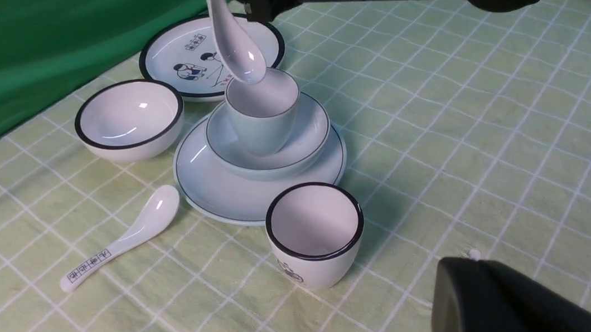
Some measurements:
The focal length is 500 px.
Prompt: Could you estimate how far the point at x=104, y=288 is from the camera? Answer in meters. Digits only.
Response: 0.448

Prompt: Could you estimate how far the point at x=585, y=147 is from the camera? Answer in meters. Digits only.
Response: 0.538

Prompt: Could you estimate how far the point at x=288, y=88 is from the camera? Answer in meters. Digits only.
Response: 0.496

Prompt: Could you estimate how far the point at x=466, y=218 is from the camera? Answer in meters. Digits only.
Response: 0.483

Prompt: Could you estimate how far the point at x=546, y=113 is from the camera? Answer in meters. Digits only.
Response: 0.576

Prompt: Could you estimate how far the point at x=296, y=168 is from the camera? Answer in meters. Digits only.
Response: 0.489

